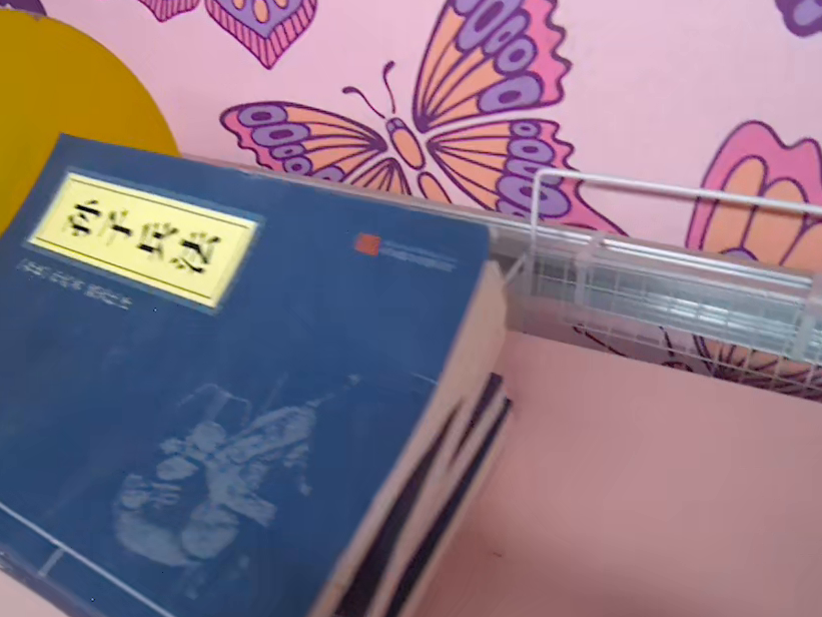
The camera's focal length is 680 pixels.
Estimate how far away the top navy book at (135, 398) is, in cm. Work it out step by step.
Physical span ≈ 12.9 cm
Edges: (31, 573), (270, 174)
Span in the image = √((270 - 31)² + (573 - 174)²) = 465 px
Distance = focal length × physical span / span in the image = 680 × 12.9 / 465 = 18.9 cm
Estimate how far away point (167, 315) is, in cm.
21.0
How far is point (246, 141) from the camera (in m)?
0.505
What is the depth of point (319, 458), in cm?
17.1
